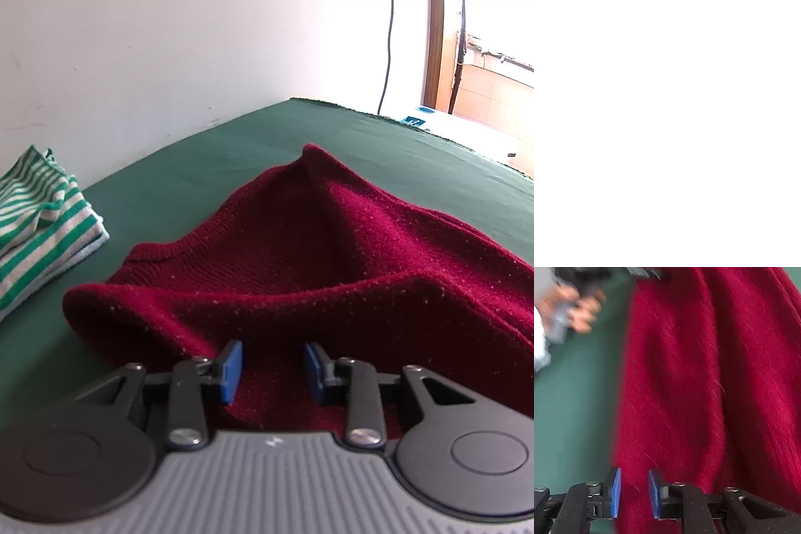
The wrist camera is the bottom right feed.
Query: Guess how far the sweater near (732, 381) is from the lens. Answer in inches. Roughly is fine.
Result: 9
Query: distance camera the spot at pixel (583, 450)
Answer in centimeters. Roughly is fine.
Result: 28
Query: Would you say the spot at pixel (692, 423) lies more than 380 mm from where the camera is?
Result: nope
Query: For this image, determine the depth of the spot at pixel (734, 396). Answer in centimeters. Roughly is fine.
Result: 21
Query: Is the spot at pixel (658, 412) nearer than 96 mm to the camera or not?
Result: nope
